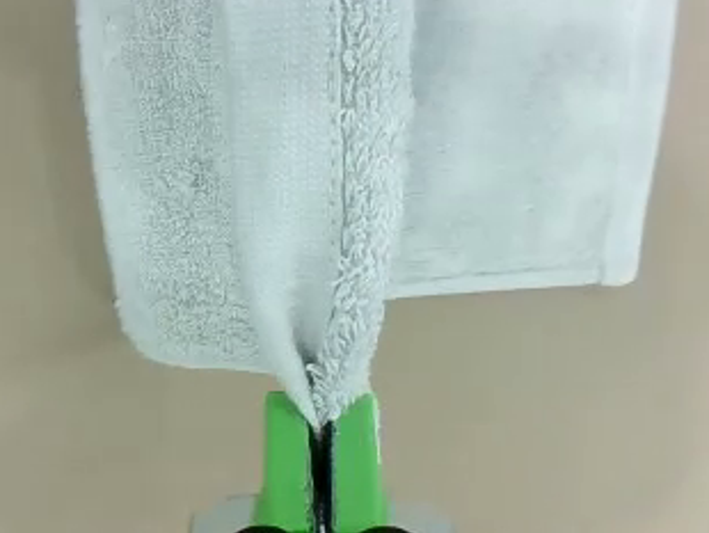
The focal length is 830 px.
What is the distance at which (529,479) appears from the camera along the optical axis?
32.4 cm

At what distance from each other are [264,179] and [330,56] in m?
0.023

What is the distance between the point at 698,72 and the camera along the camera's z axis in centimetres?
27.0

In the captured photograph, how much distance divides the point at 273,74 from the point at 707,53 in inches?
7.97

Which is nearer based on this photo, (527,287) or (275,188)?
(275,188)

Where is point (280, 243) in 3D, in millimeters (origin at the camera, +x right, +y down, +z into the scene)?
(-12, -4, 135)

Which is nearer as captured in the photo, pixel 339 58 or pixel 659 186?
pixel 339 58

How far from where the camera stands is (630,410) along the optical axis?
12.77 inches

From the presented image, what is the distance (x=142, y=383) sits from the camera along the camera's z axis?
26.0cm

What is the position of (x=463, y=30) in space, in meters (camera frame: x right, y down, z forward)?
(0.033, -0.071, 0.241)

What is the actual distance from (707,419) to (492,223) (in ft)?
0.515

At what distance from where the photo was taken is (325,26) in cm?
12.6

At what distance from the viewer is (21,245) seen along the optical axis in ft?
0.759

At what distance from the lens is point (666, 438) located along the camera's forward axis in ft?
1.111

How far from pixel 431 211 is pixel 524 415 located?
96 millimetres

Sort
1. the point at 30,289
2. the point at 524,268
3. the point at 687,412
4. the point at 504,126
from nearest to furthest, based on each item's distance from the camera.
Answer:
the point at 30,289
the point at 504,126
the point at 524,268
the point at 687,412

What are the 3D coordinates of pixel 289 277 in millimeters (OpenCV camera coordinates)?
(-11, 2, 136)

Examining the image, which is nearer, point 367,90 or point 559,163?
point 367,90

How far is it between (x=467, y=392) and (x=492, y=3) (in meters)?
0.137

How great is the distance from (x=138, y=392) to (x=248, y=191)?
0.148m

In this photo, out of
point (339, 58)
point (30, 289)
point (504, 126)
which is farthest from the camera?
point (504, 126)

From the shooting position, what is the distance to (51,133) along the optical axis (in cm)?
22.1

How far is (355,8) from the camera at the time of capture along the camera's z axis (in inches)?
4.94
